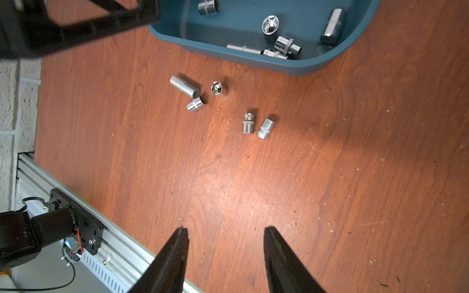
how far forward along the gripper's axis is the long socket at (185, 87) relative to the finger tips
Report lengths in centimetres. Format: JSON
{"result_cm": 19.2}

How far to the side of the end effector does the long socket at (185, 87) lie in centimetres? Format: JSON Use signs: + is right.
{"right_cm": -6.7}

